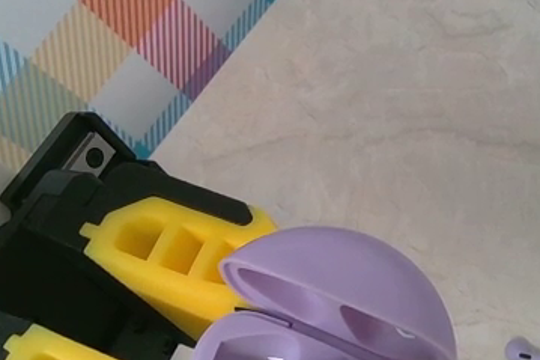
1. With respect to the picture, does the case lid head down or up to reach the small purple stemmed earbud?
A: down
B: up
A
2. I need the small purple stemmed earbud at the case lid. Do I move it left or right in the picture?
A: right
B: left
B
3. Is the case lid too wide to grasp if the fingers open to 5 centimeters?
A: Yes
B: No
B
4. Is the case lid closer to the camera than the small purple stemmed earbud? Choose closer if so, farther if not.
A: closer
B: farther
A
